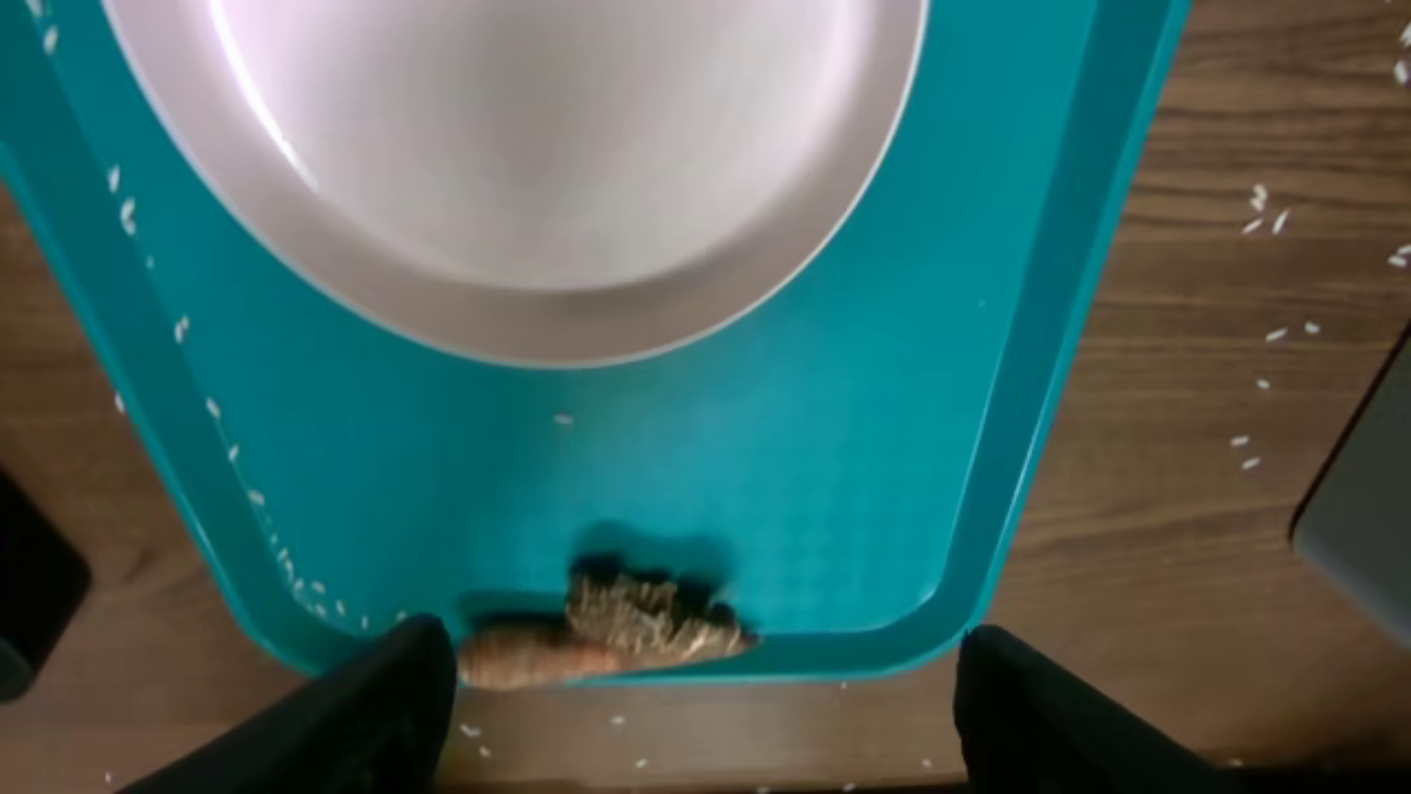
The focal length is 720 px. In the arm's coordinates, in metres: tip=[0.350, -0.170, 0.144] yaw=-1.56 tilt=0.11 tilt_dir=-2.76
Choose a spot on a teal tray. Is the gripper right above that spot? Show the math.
Teal tray: pixel (796, 462)
Spot straight below the gripper: (687, 264)
Offset right in the picture ≈ 0.040 m
Offset up in the picture ≈ -0.080 m
Picture right, in the arm's axes = (cos(yaw), sin(yaw)) = (cos(-1.56), sin(-1.56)) = (0.011, -1.000)
Picture up, in the arm's axes = (-sin(yaw), cos(yaw)) = (1.000, 0.011)
Move = offset right × picture right + offset up × picture up = 0.040 × (0.011, -1.000) + (-0.080) × (1.000, 0.011) = (-0.080, -0.041) m
Target = tip + move = (0.350, -0.170) + (-0.080, -0.041) = (0.270, -0.211) m
Distance to move = √((-0.080)² + (-0.041)²) = 0.090 m
Lined up (within 0.02 m)? 0.090 ≥ 0.02, so no
